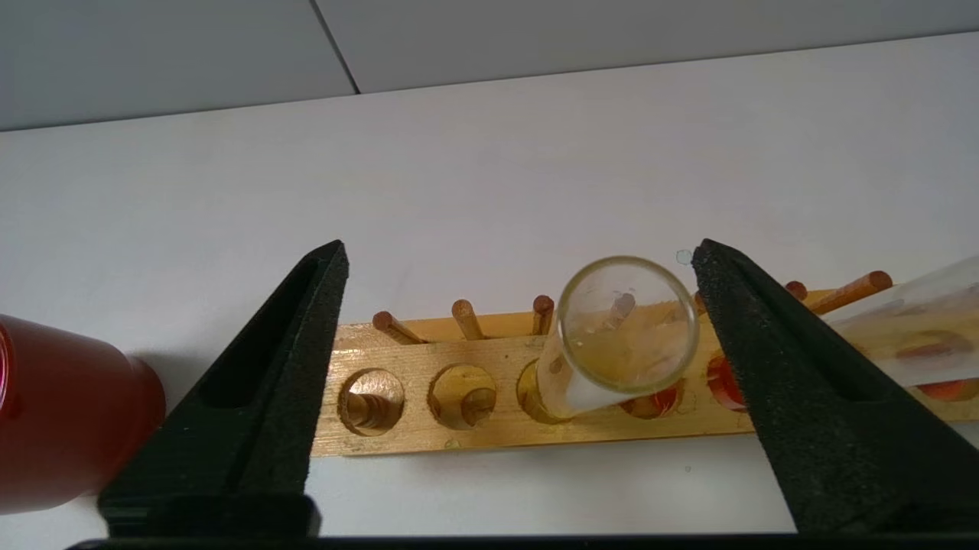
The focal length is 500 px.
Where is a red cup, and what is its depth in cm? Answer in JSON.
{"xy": [82, 403], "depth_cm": 20.4}
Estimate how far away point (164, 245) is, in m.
0.30
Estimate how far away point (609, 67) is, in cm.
30.9
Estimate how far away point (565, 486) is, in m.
0.23
